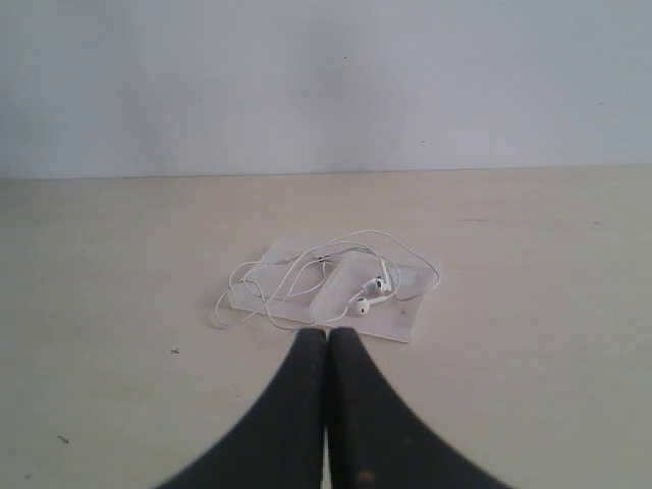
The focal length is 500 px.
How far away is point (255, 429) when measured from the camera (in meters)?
0.07

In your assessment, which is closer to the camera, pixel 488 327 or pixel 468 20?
pixel 488 327

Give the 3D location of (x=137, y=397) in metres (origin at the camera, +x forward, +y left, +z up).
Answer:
(0.421, 0.156, -0.144)

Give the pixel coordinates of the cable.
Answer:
(307, 267)

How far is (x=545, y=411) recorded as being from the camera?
347 millimetres

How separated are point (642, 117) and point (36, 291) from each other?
0.74 meters

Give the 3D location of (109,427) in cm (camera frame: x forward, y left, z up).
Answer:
(39.8, 16.9, -15.9)

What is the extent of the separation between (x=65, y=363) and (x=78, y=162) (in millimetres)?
539

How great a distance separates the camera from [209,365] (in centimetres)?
44.1

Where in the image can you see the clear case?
[392, 322]

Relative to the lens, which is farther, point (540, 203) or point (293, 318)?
point (540, 203)

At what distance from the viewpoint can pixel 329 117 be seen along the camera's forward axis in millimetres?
709

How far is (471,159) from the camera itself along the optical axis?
0.68 m

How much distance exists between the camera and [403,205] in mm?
635

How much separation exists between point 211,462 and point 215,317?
446 mm

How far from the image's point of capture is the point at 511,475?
313mm

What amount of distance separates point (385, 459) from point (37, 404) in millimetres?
462

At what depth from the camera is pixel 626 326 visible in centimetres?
39.9

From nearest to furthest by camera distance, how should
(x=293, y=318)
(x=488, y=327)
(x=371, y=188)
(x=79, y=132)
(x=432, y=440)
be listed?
(x=432, y=440)
(x=488, y=327)
(x=293, y=318)
(x=371, y=188)
(x=79, y=132)
